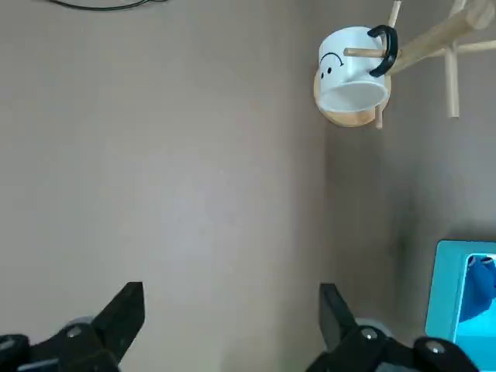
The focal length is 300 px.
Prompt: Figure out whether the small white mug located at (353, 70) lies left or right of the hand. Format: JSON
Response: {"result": "right"}

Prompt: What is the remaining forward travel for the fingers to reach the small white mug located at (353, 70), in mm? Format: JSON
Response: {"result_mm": 264}

